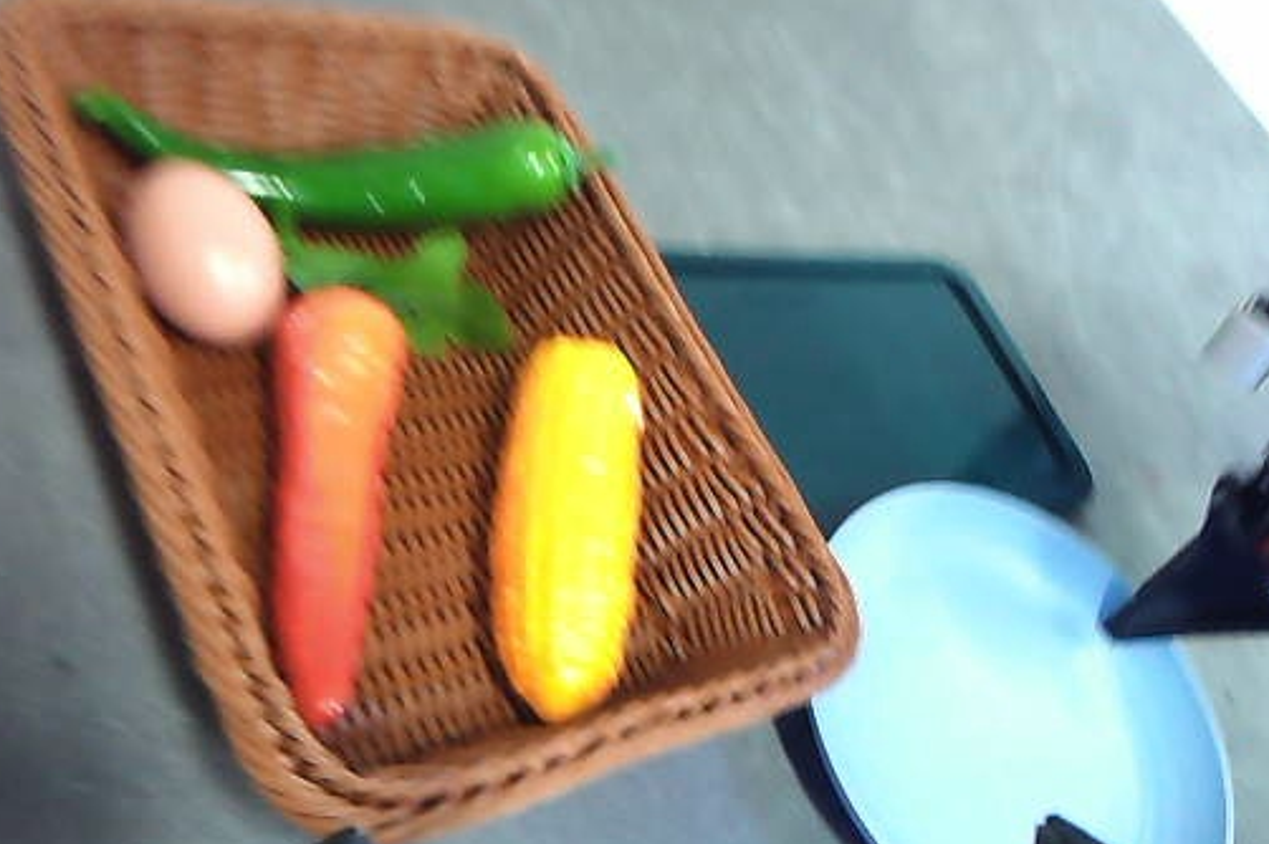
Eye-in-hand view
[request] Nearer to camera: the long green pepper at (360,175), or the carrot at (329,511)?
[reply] the carrot
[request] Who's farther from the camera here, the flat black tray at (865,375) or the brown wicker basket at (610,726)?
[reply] the flat black tray
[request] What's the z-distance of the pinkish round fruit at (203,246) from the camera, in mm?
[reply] about 346 mm
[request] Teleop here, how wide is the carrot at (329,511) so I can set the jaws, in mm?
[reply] about 31 mm
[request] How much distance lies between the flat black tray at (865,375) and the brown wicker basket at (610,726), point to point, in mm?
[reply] about 291 mm
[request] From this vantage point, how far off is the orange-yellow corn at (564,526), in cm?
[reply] about 34.8 cm
